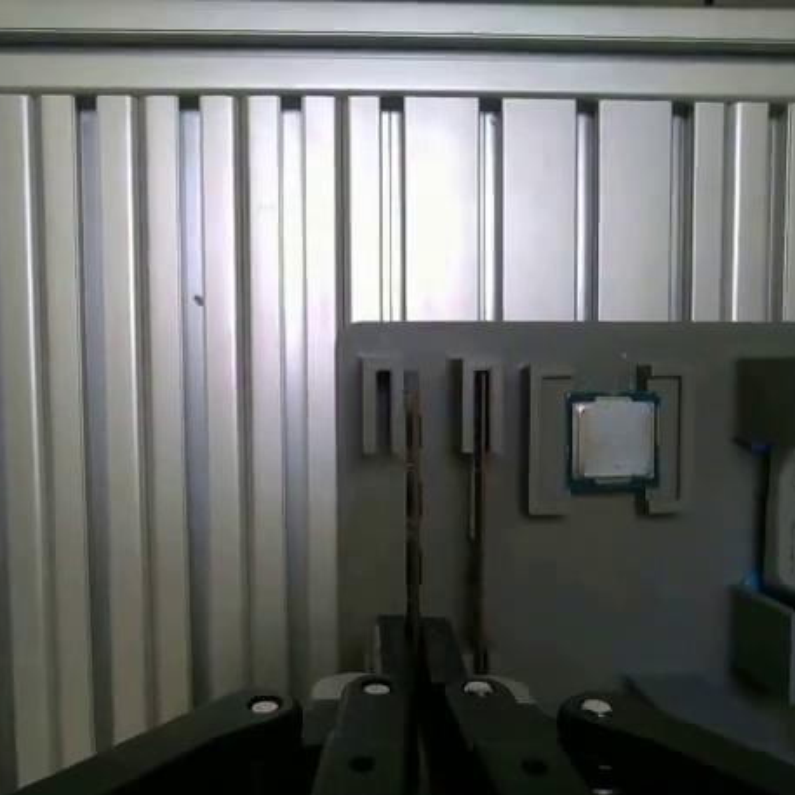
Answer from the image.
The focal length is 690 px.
**Does the square silver processor surpass 5.2 cm in width?**
nope

**Kindly provide the distance between the square silver processor at (611,427) and the grey parts tray at (607,583). I need it in centimetres.**
roughly 6.5 cm

